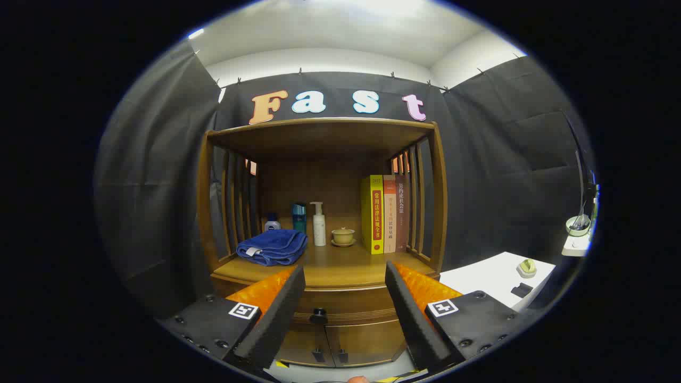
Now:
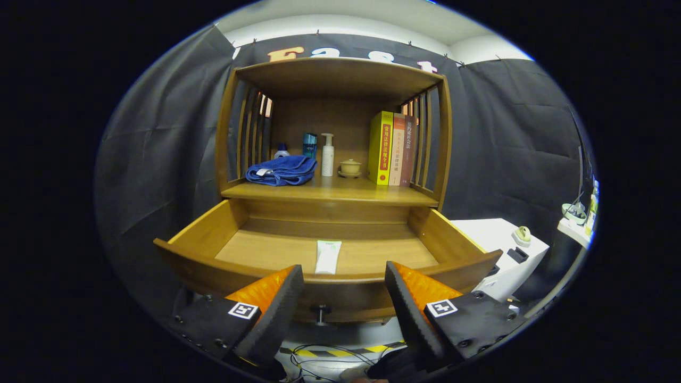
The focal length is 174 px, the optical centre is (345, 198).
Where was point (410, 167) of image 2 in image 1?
[405, 231]
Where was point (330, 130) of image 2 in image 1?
[319, 196]
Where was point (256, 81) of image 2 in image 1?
[234, 146]
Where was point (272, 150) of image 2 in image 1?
[262, 219]
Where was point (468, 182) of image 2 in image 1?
[467, 222]
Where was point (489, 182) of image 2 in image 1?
[488, 217]
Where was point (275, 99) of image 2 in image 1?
[259, 161]
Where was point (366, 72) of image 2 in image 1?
[351, 132]
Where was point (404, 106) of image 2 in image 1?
[394, 160]
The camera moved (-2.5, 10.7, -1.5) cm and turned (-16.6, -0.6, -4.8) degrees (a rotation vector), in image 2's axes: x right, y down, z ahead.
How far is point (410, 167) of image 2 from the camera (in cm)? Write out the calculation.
Match in image 1: (405, 231)
Lens distortion: too large to triangulate
Estimated depth ≈ 55.7 cm
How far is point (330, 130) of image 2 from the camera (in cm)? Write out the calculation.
Match in image 1: (319, 196)
Lens distortion: too large to triangulate
Estimated depth ≈ 68.4 cm
